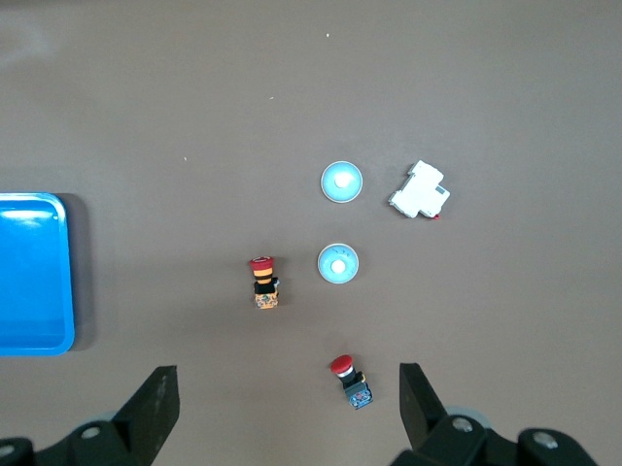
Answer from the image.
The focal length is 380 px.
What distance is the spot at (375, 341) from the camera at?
61.0 centimeters
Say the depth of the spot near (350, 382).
59.6 centimeters
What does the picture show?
A grey surface seen from above with a blue tray at the left, two round light-blue objects, two small red-topped items and a white piece, with black gripper fingers at the bottom edge.
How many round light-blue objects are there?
There are two round light-blue objects.
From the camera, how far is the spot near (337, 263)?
57.1 centimeters
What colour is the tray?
Bright blue
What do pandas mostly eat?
Pandas mostly eat bamboo.
